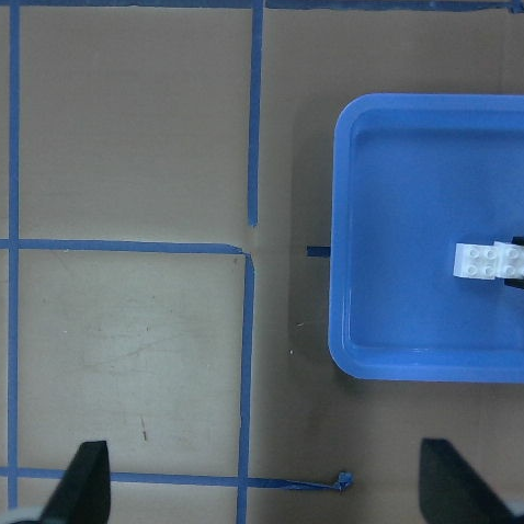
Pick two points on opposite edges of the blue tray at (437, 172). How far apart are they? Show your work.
Physical size: about 26.3 cm
Edge pixels: (451, 380), (457, 95)
Size in the image = sqrt((457 - 451)^2 + (380 - 95)^2) = 285 px
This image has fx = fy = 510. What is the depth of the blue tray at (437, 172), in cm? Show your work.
Distance = focal length * physical size / size in the image = 510 * 26.3 / 285 = 47.1 cm
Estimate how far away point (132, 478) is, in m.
0.529
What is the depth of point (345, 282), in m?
0.481
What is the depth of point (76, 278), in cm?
51.9
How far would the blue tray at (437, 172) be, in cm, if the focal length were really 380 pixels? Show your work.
Distance = focal length * physical size / size in the image = 380 * 26.3 / 285 = 35.1 cm
